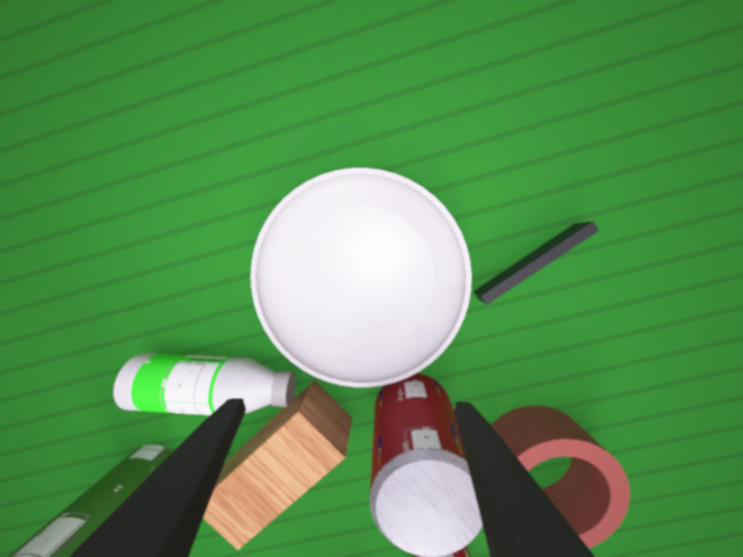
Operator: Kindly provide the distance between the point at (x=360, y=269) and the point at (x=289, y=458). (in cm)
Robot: 17 centimetres
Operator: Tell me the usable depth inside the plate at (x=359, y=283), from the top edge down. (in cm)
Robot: 2 centimetres
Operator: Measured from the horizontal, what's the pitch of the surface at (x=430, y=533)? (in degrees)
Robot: 0 deg
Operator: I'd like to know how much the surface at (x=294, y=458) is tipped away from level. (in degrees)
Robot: 0 deg
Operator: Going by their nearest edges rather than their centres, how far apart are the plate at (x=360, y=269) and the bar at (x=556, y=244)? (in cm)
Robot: 1 centimetre
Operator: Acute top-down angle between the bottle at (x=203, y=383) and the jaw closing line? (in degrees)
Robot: 1 deg
